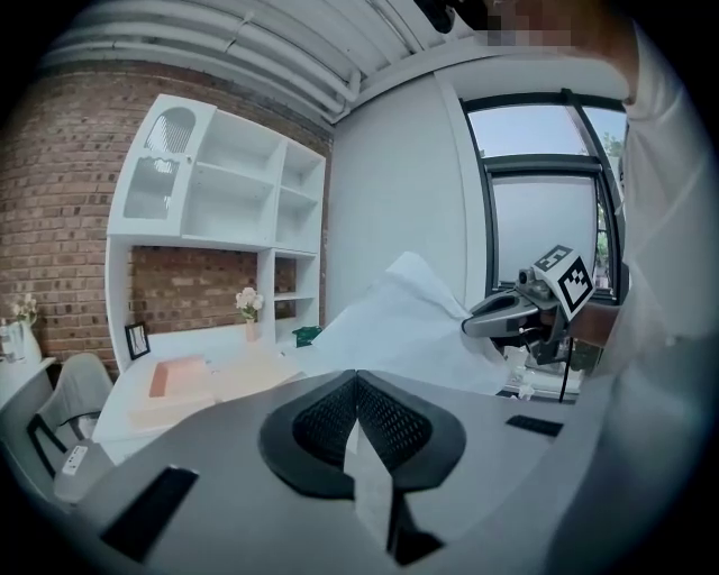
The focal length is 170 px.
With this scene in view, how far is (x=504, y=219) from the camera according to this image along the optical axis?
2.698 feet

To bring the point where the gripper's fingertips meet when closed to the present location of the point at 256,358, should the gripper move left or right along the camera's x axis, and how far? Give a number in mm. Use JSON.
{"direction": "left", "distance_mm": 447}

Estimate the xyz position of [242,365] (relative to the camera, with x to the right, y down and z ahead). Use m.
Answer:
(-0.467, 0.318, 0.579)

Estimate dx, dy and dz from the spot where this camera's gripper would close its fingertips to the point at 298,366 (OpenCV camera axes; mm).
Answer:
(-250, 272, 531)

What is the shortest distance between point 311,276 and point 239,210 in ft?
1.923

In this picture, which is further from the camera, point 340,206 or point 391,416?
point 340,206

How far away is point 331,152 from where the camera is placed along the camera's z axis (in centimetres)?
137.6

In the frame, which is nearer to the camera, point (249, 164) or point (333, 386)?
point (333, 386)

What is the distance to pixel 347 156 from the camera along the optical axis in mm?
1262

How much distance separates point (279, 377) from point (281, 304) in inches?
28.78

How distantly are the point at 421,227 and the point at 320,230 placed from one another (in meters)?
0.602

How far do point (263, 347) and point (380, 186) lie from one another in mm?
1238

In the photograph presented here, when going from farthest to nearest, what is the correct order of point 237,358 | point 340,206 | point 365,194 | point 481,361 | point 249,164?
point 340,206
point 365,194
point 249,164
point 237,358
point 481,361

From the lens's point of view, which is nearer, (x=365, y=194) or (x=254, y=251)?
(x=254, y=251)

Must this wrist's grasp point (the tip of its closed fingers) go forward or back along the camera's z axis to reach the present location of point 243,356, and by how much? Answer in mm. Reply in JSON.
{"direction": "forward", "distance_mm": 551}

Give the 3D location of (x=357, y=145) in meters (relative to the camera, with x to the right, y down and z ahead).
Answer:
(0.006, -1.201, 1.188)

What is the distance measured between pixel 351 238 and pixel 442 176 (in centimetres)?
74.3

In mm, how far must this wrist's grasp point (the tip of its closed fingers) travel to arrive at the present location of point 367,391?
21

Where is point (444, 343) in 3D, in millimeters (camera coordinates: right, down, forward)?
(123, 78, 218)

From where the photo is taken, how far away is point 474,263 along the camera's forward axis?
0.742 meters

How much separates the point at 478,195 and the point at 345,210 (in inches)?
36.84

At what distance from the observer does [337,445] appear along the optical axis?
77mm

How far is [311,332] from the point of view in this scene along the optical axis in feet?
2.887

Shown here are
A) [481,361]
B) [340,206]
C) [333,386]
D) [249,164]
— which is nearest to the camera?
[333,386]

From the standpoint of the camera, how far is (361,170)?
1174 millimetres

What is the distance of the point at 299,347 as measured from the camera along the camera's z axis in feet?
2.701

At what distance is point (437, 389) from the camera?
75mm
